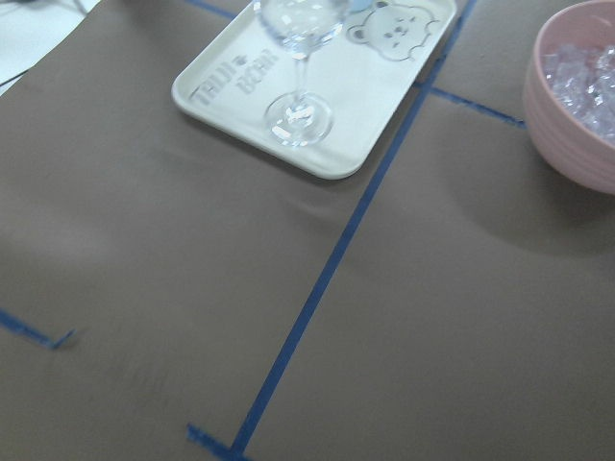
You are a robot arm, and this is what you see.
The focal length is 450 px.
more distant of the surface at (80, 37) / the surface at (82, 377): the surface at (80, 37)
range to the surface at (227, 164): 44.2 cm
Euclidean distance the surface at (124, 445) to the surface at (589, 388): 35.4 cm
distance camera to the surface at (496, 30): 54.1 cm
